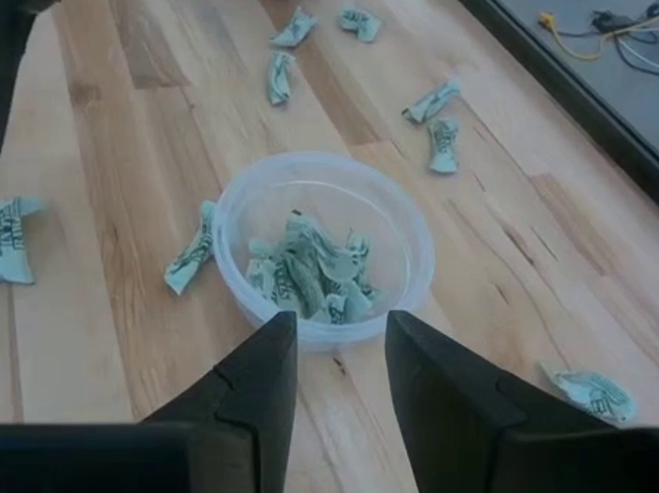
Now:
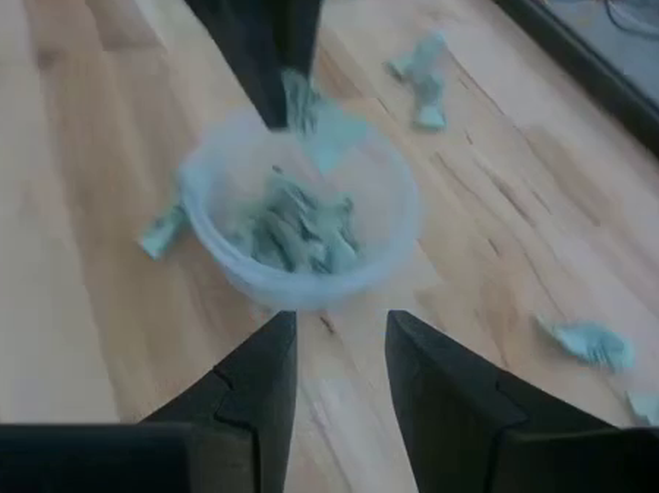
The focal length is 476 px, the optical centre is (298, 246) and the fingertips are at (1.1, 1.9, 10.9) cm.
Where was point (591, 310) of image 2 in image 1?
[596, 360]
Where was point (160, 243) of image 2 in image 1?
[184, 280]
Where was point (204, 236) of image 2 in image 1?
[225, 273]
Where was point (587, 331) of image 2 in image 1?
[591, 381]
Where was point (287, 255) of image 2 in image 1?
[305, 299]
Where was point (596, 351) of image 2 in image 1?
[599, 402]
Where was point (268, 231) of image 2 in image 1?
[287, 274]
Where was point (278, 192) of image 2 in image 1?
[297, 234]
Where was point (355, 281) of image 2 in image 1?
[368, 327]
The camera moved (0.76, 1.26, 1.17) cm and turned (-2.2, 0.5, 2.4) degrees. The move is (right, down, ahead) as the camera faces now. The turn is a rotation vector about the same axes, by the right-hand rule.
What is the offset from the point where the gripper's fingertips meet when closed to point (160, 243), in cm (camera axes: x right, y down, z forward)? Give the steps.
In image 1: (184, 280)
Lens distortion: small
Corrected for the turn = (184, 280) rotated by (2.2, -0.5, -2.4) degrees = (181, 267)
Shift in y = 267 − 243 = 24 px
Pixels from centre = 267 − 246 = 21 px
Depth = (focal length × move down − pixels from centre × move ahead) / shift = (476 × 1.26 − 21 × 1.17) / 24 = (599.76 − 24.57) / 24 = 575.19 / 24 = 24.0 cm
Right of the camera = (x − centre x) × depth / focal length = (160 − 298) × 24.0 / 476 = -7.0 cm
Down from the camera = (y − centre y) × depth / focal length = (243 − 246) × 24.0 / 476 = -0.2 cm
Offset = (right, down, depth) − fingertips = (-7.0, -0.2, 24.0) − (1.1, 1.9, 10.9) = (-8.1, -2.1, 13.1) cm
Would the fingertips close on that exact spot? no
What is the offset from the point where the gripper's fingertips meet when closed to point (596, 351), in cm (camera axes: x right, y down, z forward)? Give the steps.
In image 1: (599, 402)
Lens distortion: small
Corrected for the turn = (599, 402) rotated by (2.2, -0.5, -2.4) degrees = (596, 369)
Shift in y = 369 − 351 = 18 px
Pixels from centre = 369 − 246 = 123 px
Depth = (focal length × move down − pixels from centre × move ahead) / shift = (476 × 1.26 − 123 × 1.17) / 18 = (599.76 − 143.91) / 18 = 455.85 / 18 = 25.3 cm
Right of the camera ≈ 16.1 cm
Down from the camera ≈ 5.7 cm
Offset = (right, down, depth) − fingertips = (16.1, 5.7, 25.3) − (1.1, 1.9, 10.9) = (15.0, 3.8, 14.4) cm
Would the fingertips close on that exact spot? no
